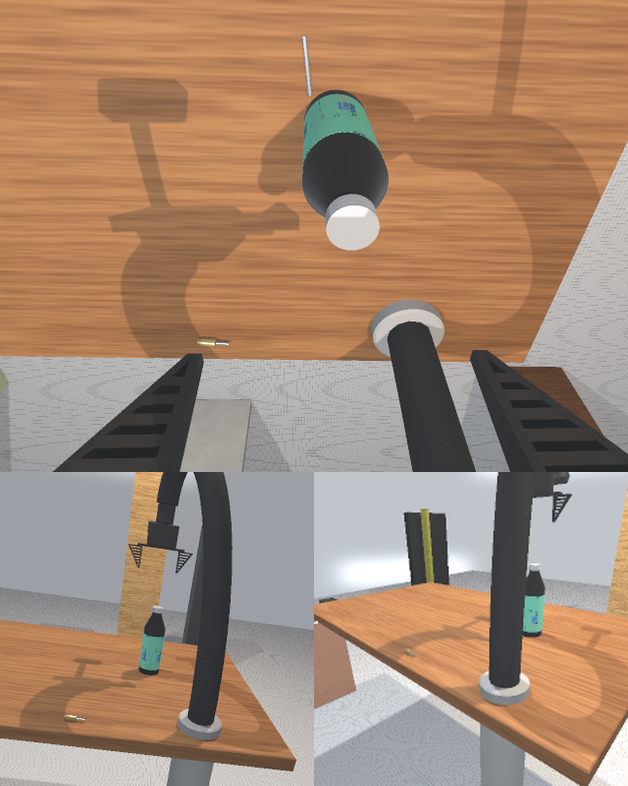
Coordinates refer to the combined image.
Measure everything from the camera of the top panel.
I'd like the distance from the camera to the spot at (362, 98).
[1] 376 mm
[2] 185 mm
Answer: 1
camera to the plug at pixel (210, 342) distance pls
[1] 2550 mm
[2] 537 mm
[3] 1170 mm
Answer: 2
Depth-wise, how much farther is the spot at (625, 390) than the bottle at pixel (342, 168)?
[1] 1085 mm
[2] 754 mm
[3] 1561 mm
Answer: 3
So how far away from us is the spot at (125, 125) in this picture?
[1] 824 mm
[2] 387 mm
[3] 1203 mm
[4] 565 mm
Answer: 2
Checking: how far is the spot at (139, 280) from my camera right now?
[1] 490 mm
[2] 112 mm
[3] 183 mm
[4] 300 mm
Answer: 1
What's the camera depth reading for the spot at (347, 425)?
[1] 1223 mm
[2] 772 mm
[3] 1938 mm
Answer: 3
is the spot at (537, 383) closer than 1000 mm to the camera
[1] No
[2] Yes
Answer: 1
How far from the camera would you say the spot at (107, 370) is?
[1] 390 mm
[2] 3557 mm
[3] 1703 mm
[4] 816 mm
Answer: 3
